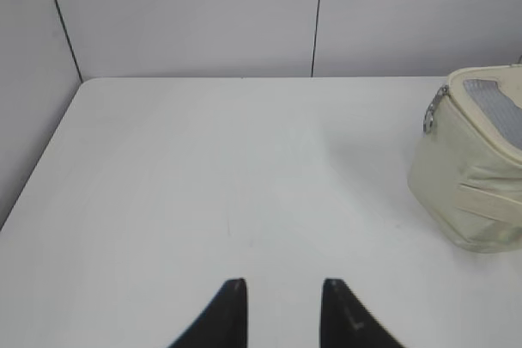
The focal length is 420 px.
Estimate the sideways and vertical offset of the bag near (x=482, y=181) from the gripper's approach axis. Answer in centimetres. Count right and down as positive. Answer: 19.0, 5.8
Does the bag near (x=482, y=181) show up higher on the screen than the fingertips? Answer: yes
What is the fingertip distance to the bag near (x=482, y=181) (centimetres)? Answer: 34.3
